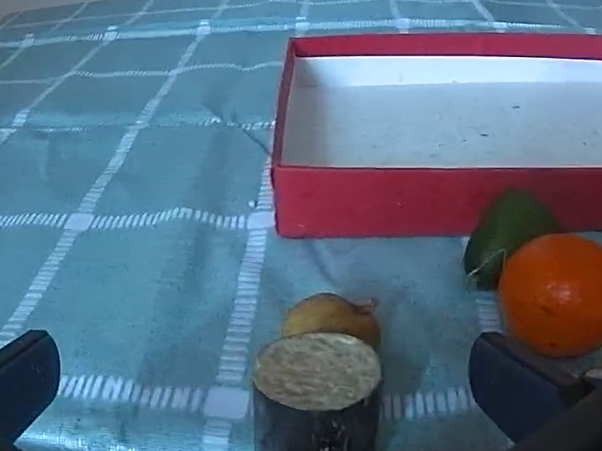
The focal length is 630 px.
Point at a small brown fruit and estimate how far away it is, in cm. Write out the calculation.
Position in the image: (331, 317)
Opposite edges: (287, 311), (380, 325)
Size in the image = sqrt((380 - 287)^2 + (325 - 311)^2) = 94 px
Real size: about 3.1 cm
Distance from the camera = focal length * real size / size in the image = 630 * 3.1 / 94 = 20.8 cm
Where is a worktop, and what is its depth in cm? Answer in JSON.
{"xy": [31, 199], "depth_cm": 31.1}
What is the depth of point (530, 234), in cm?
21.6
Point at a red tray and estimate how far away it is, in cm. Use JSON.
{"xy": [451, 203], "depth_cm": 24.6}
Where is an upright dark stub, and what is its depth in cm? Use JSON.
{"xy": [319, 434], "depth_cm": 14.3}
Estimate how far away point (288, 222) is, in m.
0.260
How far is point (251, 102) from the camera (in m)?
0.401
